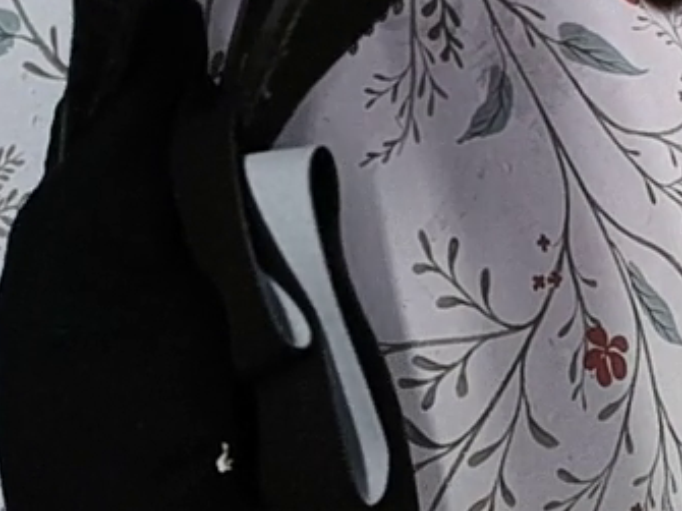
Compute the depth of the surface at (13,349) in camera coordinates. (in centimeters) Return JSON. Answer: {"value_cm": 10.2}
In this picture, how far from the camera is the surface at (343,194) in centimeters? Return JSON. Answer: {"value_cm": 16.4}
How much farther than the surface at (66,493) is the surface at (670,37) from the camera in centimeters? Return JSON. Answer: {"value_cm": 10.8}
